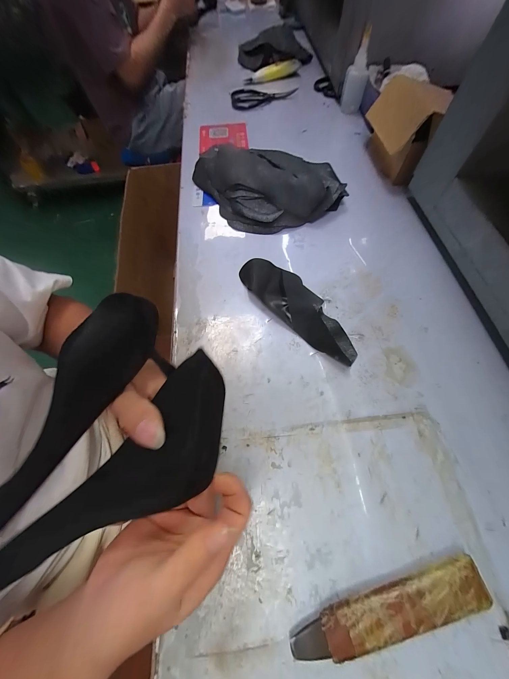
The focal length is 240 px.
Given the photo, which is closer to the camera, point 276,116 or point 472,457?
point 472,457

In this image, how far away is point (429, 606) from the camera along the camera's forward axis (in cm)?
21.7

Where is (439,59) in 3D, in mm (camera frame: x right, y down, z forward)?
(439, -663, 560)

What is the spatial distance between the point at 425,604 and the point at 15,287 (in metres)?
0.534

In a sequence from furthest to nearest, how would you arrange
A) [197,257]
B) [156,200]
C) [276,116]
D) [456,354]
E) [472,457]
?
[156,200], [276,116], [197,257], [456,354], [472,457]

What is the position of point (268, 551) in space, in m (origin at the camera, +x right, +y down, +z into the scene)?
(0.015, 0.223, 0.250)

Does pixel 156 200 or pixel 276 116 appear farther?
pixel 156 200

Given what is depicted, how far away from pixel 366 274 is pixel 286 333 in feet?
0.606

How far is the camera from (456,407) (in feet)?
1.006

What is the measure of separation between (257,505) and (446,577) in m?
0.189

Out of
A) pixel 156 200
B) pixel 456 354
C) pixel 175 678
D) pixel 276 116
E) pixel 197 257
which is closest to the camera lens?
pixel 175 678

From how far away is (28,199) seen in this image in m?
1.813

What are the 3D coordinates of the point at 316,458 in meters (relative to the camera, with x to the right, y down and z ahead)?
(0.076, 0.144, 0.288)

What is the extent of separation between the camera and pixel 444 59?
0.560 m

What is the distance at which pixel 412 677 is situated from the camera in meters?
0.210

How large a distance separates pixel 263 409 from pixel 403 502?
185mm

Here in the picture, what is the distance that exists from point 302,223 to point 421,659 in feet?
1.867

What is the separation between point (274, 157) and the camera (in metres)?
0.494

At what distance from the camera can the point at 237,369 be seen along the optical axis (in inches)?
13.42

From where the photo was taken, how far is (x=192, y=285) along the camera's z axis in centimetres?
40.6

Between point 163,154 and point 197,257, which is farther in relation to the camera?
point 163,154

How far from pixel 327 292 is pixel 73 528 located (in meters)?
0.396

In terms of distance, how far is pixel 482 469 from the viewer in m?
0.276
